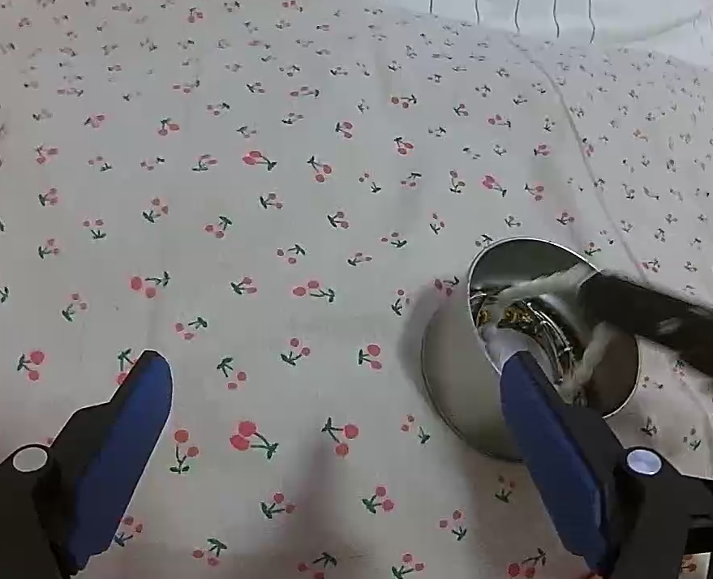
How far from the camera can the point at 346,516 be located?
0.18m

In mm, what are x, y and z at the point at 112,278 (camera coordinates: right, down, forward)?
(-112, -3, 212)

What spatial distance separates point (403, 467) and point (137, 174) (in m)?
0.20

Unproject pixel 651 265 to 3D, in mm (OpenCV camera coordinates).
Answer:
(202, -11, 300)

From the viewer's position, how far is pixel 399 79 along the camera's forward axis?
0.36 m

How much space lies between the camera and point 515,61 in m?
0.41

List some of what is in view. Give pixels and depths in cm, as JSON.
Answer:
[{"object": "bedspread", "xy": [173, 186], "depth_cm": 24.4}, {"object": "tin", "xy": [461, 375], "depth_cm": 20.7}]

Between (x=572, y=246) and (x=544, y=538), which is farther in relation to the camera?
(x=572, y=246)

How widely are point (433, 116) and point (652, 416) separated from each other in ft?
0.81

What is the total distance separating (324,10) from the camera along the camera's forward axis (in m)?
0.39

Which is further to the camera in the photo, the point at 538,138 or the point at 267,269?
the point at 538,138

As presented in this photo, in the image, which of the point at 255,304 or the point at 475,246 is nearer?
the point at 255,304

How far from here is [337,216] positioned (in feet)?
0.88

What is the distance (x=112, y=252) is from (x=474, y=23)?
44.2cm

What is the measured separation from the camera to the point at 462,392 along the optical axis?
0.21 metres

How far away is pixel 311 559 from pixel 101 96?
28.8 centimetres

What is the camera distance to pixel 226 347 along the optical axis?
8.30 inches

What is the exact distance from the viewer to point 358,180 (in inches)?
11.33
